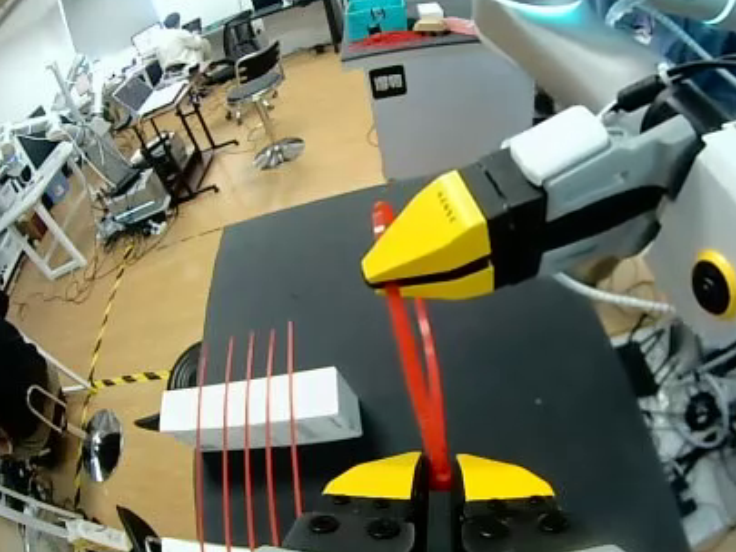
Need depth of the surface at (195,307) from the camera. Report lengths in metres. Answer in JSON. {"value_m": 1.882}
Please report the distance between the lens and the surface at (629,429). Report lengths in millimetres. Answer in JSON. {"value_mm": 413}
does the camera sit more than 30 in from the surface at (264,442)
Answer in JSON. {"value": false}
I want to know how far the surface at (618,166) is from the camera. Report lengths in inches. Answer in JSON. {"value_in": 4.1}
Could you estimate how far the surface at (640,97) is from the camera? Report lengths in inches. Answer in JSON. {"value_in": 5.5}
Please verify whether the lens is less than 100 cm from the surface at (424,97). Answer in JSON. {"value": false}
